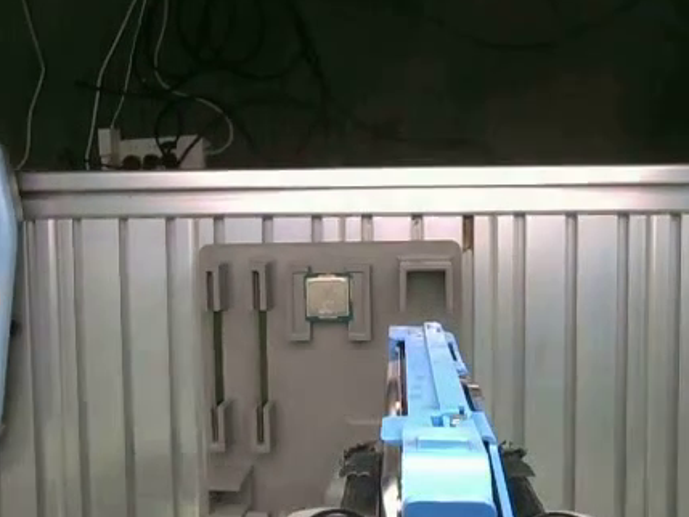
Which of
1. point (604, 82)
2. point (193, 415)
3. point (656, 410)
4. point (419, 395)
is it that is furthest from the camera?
point (604, 82)

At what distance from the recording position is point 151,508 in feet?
1.783

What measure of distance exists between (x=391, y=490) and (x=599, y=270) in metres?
0.399

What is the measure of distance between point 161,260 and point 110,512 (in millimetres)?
217

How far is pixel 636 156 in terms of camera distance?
1.252 metres

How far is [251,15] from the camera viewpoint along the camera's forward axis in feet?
4.359

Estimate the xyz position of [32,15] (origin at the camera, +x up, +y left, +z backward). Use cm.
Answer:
(53.4, 68.2, -140.1)

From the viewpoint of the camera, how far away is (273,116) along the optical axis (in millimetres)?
1341

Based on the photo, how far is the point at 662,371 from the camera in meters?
0.482

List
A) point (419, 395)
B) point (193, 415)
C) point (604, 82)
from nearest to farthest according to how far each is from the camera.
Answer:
point (419, 395)
point (193, 415)
point (604, 82)

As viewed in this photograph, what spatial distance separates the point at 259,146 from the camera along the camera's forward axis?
4.432 ft

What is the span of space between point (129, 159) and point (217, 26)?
0.337m

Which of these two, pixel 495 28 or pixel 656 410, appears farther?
pixel 495 28

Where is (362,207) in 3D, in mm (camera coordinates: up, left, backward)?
(40, -14, -500)

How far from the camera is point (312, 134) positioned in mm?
1332

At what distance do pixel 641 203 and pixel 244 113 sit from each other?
39.98 inches

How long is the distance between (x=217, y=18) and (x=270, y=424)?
1077mm

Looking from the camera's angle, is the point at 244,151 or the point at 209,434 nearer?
the point at 209,434

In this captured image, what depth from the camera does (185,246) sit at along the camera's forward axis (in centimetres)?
51.9

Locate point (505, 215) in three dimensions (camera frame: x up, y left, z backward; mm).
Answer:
(33, -125, -487)

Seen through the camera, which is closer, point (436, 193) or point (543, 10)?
point (436, 193)

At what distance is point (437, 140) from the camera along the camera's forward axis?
51.07 inches

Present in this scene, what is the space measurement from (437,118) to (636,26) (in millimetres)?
442
